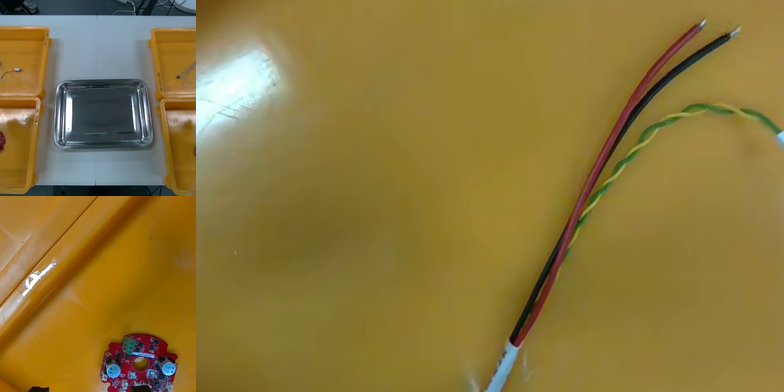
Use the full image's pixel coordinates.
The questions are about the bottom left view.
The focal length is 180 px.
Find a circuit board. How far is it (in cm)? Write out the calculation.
Location: (138, 366)
Endpoints: (103, 361), (174, 376)
Span in pixels = √((174 - 103)² + (376 - 361)²) = 73 px
Physical span ≈ 9.0 cm
Depth = focal length · physical span / span in pixels = 180 · 9.0 / 73 = 22.2 cm
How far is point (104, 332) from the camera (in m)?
0.213
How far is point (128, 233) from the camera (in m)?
0.183
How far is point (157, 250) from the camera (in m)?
0.188
